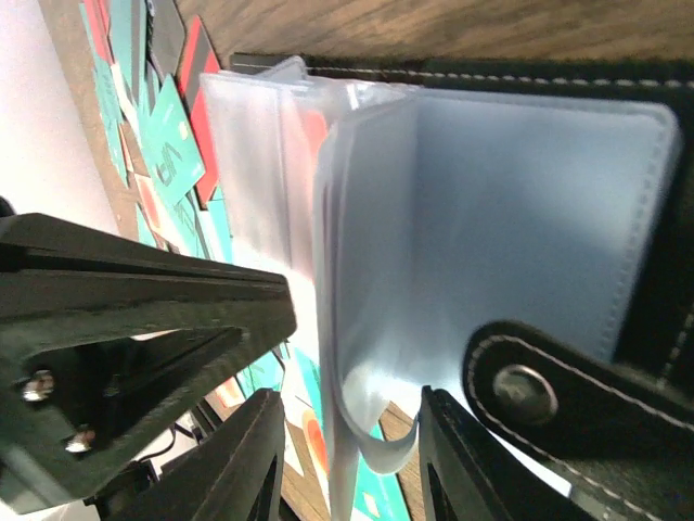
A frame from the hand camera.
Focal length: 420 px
pixel (131, 200) z distance from camera: 44.5 centimeters
pixel (273, 105) camera distance: 11.2 centimeters
distance from camera to pixel (539, 439): 6.8 centimeters
depth of pixel (428, 197): 9.3 centimeters
